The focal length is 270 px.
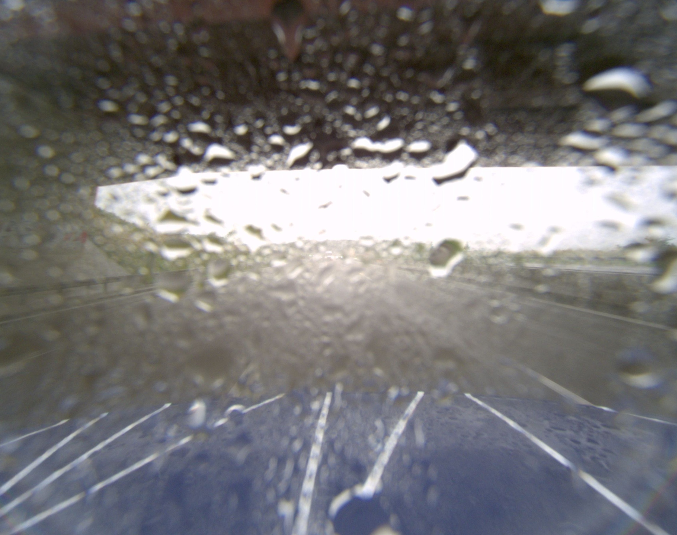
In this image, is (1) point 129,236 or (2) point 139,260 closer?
(2) point 139,260

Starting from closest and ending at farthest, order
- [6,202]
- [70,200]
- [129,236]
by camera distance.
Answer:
1. [6,202]
2. [70,200]
3. [129,236]

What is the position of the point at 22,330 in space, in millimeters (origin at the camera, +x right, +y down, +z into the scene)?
(-7983, 1591, 6614)

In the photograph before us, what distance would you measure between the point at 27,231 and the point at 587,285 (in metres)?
23.8

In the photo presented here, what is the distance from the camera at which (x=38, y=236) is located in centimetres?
1383

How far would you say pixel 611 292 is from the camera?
7.38 metres

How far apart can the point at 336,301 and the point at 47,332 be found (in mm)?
7614

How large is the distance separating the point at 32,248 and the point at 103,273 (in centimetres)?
344

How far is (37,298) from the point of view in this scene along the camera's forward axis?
11.7m

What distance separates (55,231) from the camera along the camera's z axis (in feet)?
48.1

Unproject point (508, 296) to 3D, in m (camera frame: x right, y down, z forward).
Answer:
(6.00, 1.00, 9.78)

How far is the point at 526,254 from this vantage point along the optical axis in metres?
39.8

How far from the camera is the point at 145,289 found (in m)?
14.4

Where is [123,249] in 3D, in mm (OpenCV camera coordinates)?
(-16650, -1439, 20258)

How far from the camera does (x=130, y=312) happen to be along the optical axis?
8.52 meters

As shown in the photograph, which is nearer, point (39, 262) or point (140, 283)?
point (39, 262)

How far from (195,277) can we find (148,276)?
496 cm

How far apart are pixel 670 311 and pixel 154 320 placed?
40.2 ft

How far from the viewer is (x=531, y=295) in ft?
32.1

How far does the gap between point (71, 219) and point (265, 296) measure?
45.8ft

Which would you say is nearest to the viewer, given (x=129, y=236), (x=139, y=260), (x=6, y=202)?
(x=6, y=202)

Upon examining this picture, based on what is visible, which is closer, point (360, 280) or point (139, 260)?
point (360, 280)

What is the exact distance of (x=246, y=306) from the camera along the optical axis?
9203 millimetres
